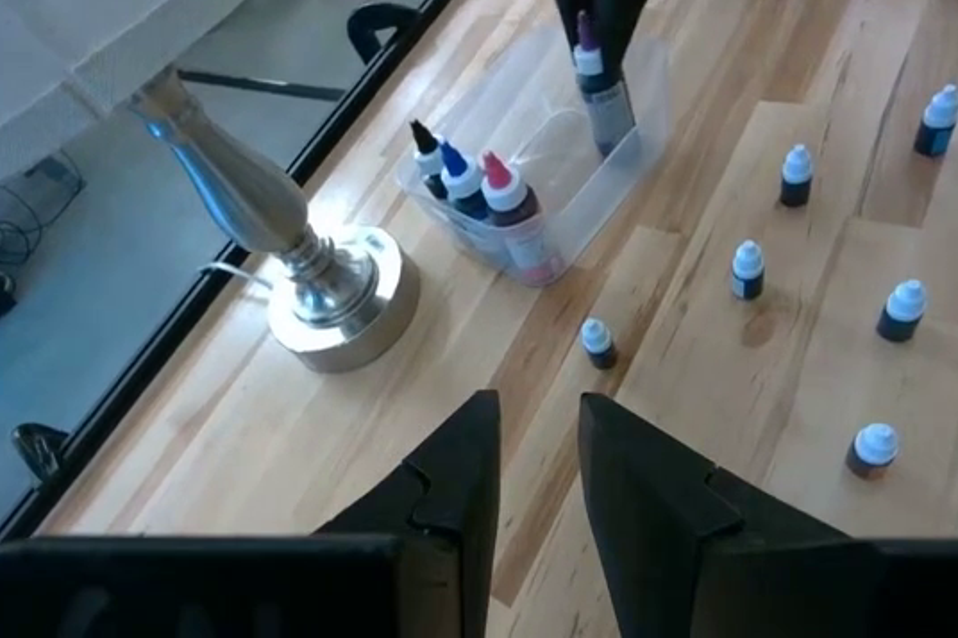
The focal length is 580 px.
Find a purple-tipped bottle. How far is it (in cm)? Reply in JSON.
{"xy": [603, 86], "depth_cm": 42.3}
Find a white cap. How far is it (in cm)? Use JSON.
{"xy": [876, 440], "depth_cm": 28.6}
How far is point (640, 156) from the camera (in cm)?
46.7
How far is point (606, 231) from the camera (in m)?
0.459
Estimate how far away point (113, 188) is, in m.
2.663
